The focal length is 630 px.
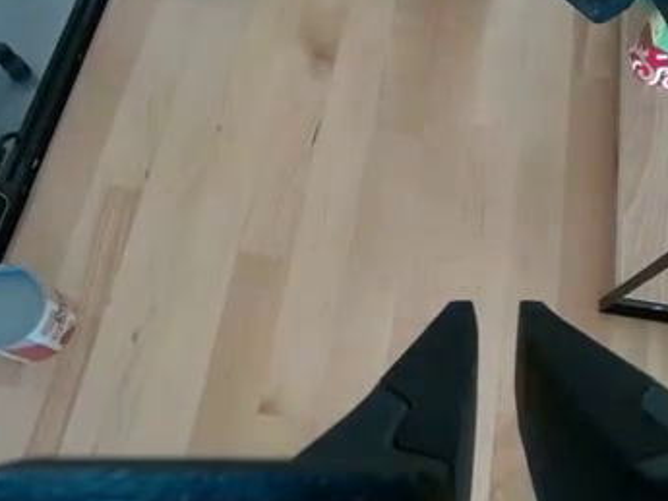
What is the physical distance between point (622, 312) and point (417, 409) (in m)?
0.52

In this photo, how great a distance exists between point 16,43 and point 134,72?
4.053ft

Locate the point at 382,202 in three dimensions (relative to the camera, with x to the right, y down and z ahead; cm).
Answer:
(4.6, -4.4, 57.2)

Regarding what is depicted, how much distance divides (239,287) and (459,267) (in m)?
0.19

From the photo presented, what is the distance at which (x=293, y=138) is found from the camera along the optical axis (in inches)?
23.50

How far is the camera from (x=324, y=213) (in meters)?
0.57

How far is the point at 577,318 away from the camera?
529 mm

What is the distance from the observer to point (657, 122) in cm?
54.2

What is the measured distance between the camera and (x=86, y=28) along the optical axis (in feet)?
2.11

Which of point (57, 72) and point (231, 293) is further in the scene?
point (57, 72)

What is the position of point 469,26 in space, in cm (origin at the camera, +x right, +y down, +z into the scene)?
(14.2, -23.5, 63.6)

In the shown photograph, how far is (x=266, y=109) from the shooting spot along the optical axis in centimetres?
60.8

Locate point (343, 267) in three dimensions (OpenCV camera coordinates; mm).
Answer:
(10, 15, 552)

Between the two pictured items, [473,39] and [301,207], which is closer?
[301,207]

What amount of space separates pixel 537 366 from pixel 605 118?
1.915ft

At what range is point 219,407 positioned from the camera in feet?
1.70

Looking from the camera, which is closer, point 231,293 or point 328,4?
point 231,293

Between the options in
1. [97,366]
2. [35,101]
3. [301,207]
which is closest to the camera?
[97,366]

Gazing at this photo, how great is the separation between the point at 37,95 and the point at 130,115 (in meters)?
0.09

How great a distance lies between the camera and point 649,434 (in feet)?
0.20

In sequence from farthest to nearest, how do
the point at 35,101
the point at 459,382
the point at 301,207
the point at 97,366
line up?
1. the point at 35,101
2. the point at 301,207
3. the point at 97,366
4. the point at 459,382

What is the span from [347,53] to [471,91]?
13.0cm

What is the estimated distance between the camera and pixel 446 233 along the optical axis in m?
0.56
